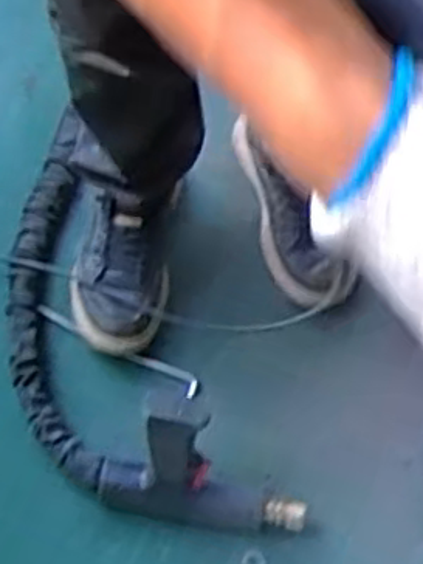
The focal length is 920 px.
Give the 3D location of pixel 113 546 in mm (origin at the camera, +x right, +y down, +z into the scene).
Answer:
(-101, 272, 954)

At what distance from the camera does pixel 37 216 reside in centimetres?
106.6

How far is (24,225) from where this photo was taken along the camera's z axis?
1061 mm

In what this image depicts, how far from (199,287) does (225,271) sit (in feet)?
0.143

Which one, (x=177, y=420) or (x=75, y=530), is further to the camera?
(x=75, y=530)

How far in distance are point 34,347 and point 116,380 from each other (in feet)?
0.314

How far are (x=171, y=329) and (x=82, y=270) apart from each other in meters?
0.120

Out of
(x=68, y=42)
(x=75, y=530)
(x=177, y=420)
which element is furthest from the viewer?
(x=75, y=530)

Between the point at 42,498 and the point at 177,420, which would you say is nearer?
the point at 177,420

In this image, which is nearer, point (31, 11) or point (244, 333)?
point (244, 333)

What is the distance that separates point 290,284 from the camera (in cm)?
109.3

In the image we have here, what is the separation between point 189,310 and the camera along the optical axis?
1.056m

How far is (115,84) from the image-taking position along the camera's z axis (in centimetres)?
81.3

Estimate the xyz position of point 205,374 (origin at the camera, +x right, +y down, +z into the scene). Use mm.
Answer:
(-7, 101, 1020)

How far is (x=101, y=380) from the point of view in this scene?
3.267 ft

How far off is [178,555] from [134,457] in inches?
4.51

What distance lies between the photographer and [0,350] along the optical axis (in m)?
1.009

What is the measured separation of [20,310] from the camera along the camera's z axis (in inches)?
39.81

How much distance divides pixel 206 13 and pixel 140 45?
516 millimetres

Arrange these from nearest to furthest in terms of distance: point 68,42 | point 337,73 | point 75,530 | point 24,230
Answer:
point 337,73 < point 68,42 < point 75,530 < point 24,230

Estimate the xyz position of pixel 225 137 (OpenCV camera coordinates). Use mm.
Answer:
(17, -176, 1115)

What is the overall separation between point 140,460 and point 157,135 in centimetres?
32.9

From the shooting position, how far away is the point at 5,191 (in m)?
1.170
